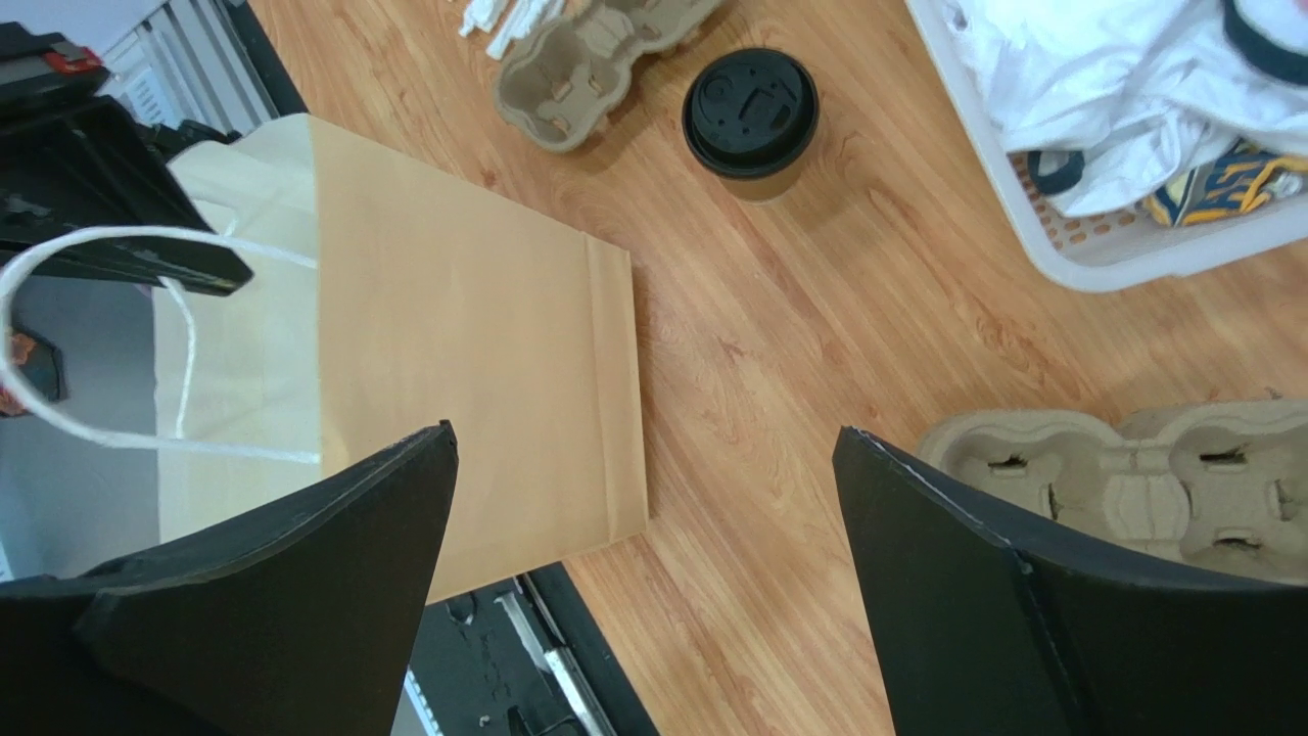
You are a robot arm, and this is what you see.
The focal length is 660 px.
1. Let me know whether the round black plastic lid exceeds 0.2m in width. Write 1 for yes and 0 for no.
0
